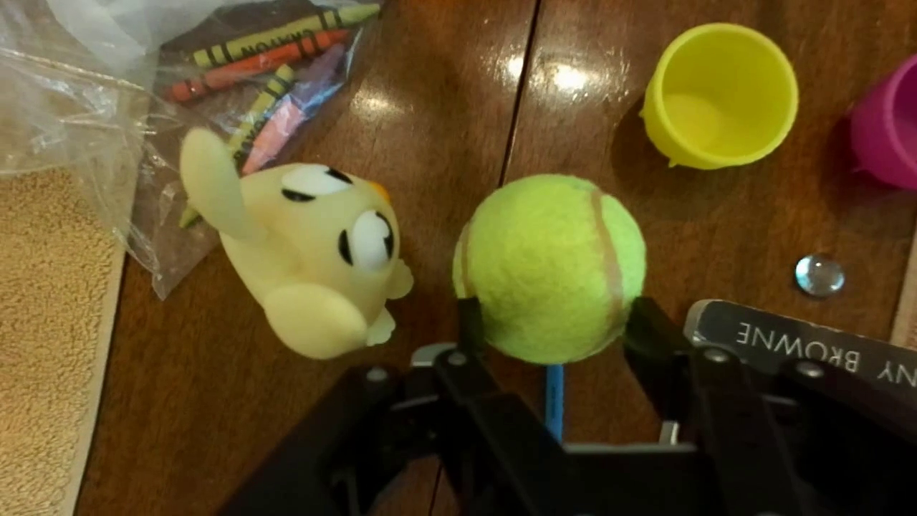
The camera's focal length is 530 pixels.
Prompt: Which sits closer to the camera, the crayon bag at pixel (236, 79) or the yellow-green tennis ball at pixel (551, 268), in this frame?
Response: It's the yellow-green tennis ball.

